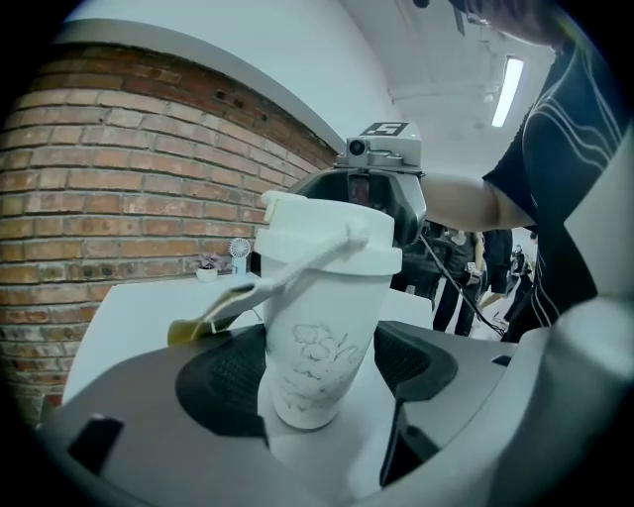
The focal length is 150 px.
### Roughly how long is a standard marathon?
About 42.2 kilometres

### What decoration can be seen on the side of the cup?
It has a fine line drawing that looks like flowers.

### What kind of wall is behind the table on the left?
It is a brick wall with a smooth, pale section above it.

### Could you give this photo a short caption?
White cup between gripper jaws

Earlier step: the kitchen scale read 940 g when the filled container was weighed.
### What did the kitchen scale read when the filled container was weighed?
The scale read 940 g.

### From the camera, how far is the white bottle at pixel (x=320, y=347) (m)? Reply in plain English.
The white bottle at pixel (x=320, y=347) has a depth from the camera of 0.065 metres.

